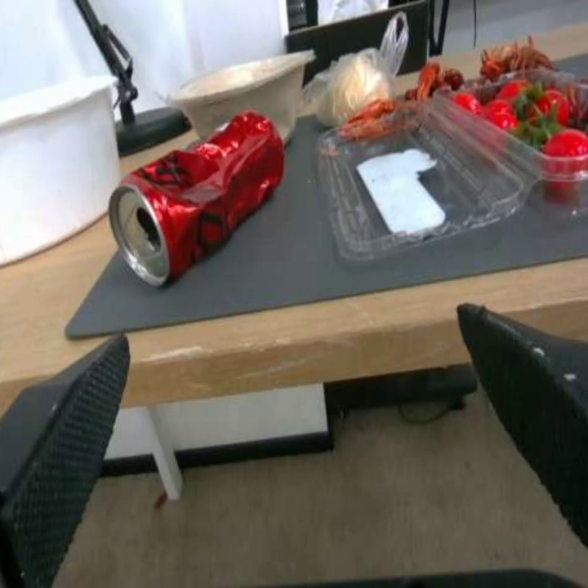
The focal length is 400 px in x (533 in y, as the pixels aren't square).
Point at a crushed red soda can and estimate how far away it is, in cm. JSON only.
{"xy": [197, 205], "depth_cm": 25.7}
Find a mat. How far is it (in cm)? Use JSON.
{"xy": [291, 270], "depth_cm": 25.2}
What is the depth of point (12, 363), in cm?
25.0
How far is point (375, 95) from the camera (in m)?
0.43
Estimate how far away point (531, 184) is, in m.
0.22
